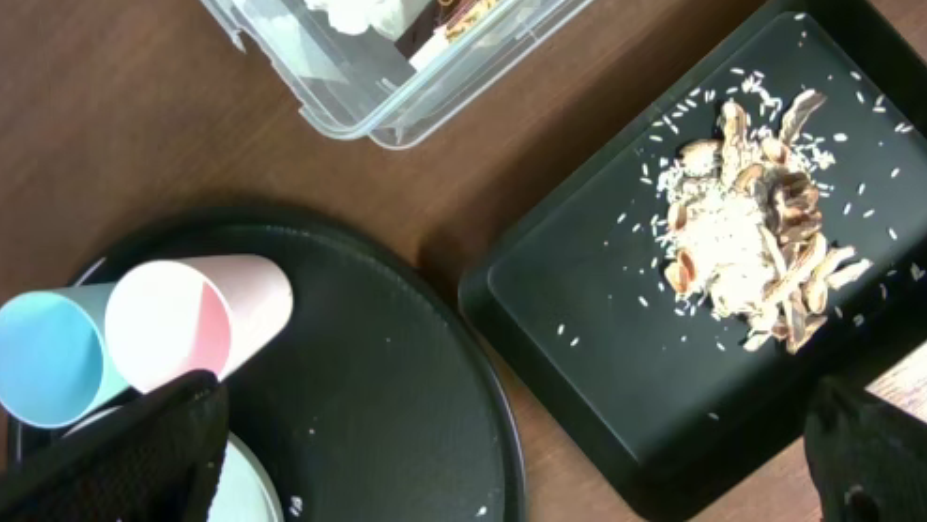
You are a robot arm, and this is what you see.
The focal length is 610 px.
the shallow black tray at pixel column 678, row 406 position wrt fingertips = Right by 99 mm, down by 205 mm, forward by 207 mm.
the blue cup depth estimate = 354 mm.
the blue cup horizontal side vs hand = Left.
